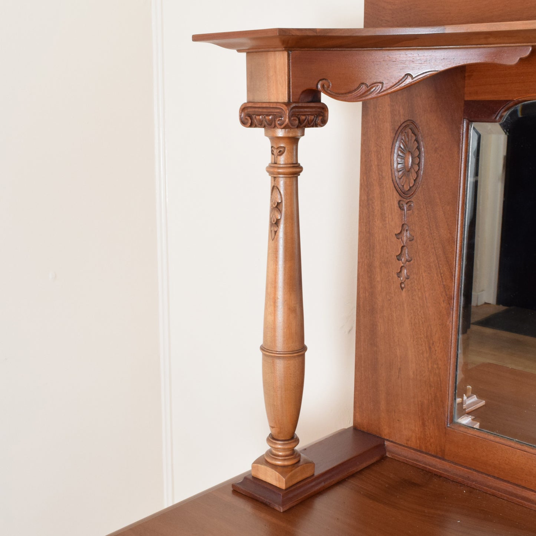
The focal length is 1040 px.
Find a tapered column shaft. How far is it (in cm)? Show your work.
Pixel: (282, 287)
Endpoints: (282, 102), (285, 488)
Apparent size = √((285 - 282)² + (488 - 102)²) = 386 px
Real size ≈ 49.5 cm
Distance = focal length · real size / apparent size = 1040 · 49.5 / 386 = 133.4 cm
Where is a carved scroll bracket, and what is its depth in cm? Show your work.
Pixel: (384, 68)
Endpoints: (290, 78), (530, 51)
Apparent size = √((530 - 290)² + (78 - 51)²) = 242 px
Real size ≈ 29.3 cm
Distance = focal length · real size / apparent size = 1040 · 29.3 / 242 = 125.9 cm
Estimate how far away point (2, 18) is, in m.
1.735
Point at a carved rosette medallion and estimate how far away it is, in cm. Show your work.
Pixel: (407, 185)
Endpoints: (402, 289), (408, 120)
Apparent size = √((408 - 402)² + (289 - 120)²) = 169 px
Real size ≈ 23.4 cm
Distance = focal length · real size / apparent size = 1040 · 23.4 / 169 = 144.0 cm
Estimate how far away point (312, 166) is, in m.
1.668
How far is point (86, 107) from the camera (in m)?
1.867
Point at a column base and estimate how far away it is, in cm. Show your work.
Pixel: (327, 468)
Endpoints: (253, 498), (382, 439)
Apparent size = √((382 - 253)² + (498 - 439)²) = 142 px
Real size ≈ 19.6 cm
Distance = focal length · real size / apparent size = 1040 · 19.6 / 142 = 143.5 cm
